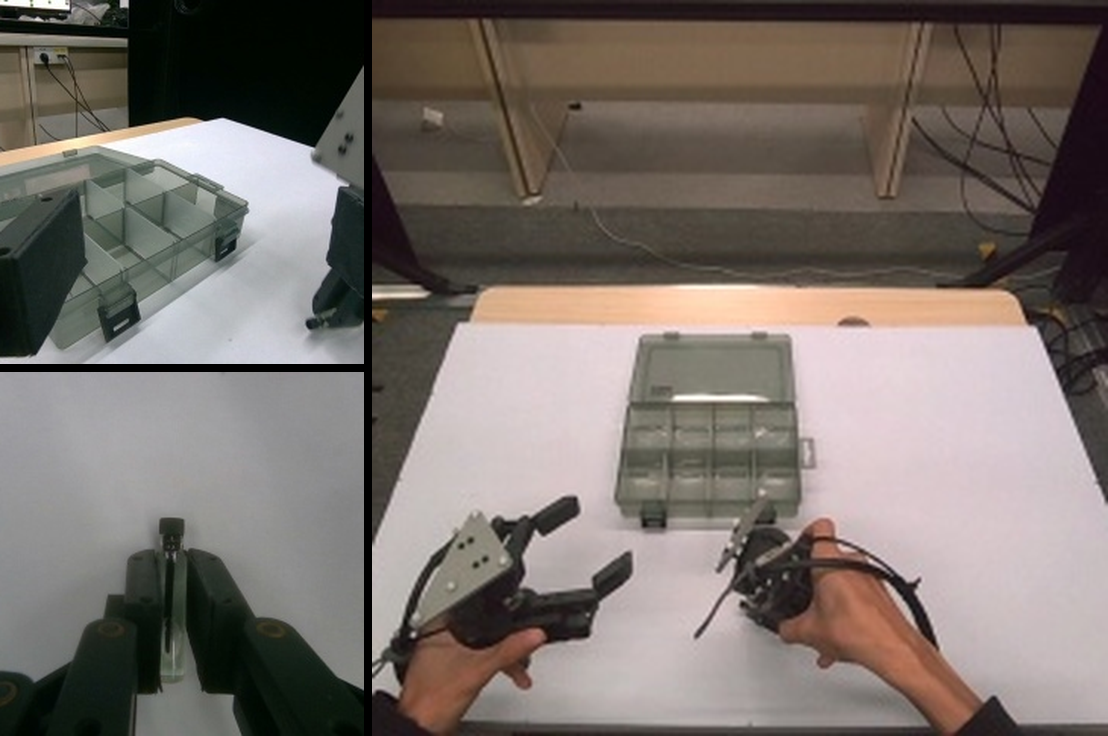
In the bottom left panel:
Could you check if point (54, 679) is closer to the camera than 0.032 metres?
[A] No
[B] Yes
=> A
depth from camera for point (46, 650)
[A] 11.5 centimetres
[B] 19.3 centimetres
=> A
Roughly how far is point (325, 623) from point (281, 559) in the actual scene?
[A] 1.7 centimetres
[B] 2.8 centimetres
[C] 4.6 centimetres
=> B
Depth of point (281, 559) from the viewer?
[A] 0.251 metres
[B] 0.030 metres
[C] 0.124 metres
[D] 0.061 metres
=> C
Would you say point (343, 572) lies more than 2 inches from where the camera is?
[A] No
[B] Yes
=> B
